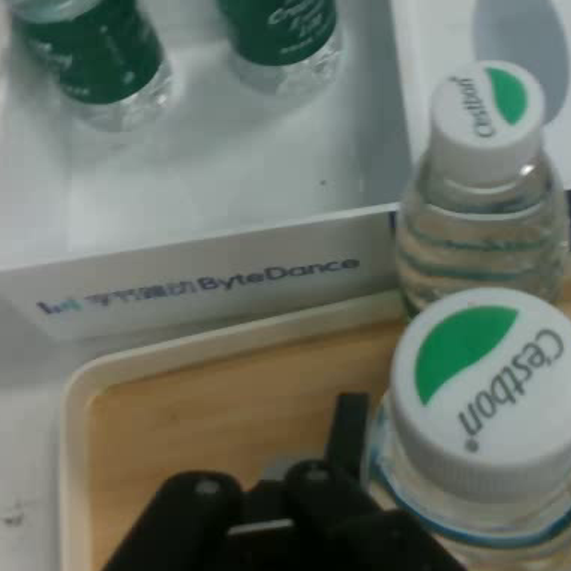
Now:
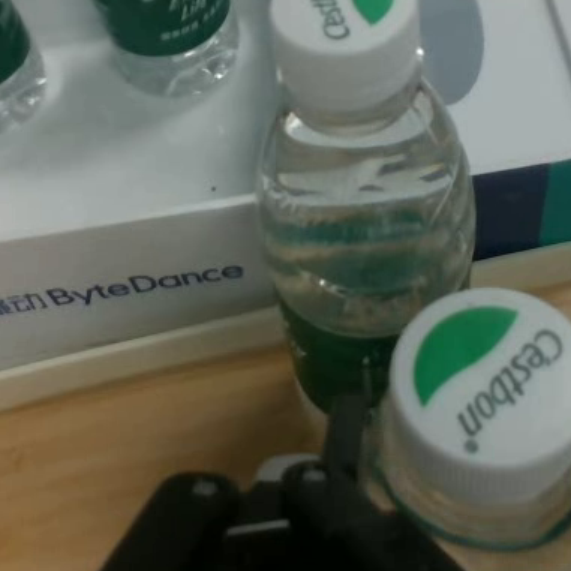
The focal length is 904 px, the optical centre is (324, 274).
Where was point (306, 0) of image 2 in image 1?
[459, 104]
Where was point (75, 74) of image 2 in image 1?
[195, 73]
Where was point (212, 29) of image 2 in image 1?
[322, 41]
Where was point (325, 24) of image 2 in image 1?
[476, 124]
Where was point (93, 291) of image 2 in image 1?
[234, 279]
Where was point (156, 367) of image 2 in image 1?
[284, 340]
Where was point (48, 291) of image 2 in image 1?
[199, 279]
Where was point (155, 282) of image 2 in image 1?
[285, 272]
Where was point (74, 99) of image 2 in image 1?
[195, 97]
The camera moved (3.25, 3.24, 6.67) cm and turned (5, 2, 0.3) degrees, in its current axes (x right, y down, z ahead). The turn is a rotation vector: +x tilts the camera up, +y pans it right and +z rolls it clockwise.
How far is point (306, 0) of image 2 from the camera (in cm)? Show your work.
Match in image 1: (459, 104)
Lens distortion: small
With the camera's turn undone = (459, 104) rotated by (-5, -2, -0.3) degrees = (425, 185)
Shift in y = 185 - 0 = 185 px
Pixels from centre = 185 - 274 = -89 px
Depth = (focal length × move down - pixels from centre × move ahead) / shift = (904 × 3.24 - (-89) × 6.67) / 185 = (2928.96 - (-593.63)) / 185 = 3522.59 / 185 = 19.0 cm
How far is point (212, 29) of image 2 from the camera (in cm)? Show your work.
Match in image 1: (322, 41)
Lens distortion: small
With the camera's turn undone = (322, 41) rotated by (-5, -2, -0.3) degrees = (290, 123)
Shift in y = 123 - 29 = 94 px
Pixels from centre = 123 - 274 = -151 px
Depth = (focal length × move down - pixels from centre × move ahead) / shift = (904 × 3.24 - (-151) × 6.67) / 94 = (2928.96 - (-1007.17)) / 94 = 3936.13 / 94 = 41.9 cm
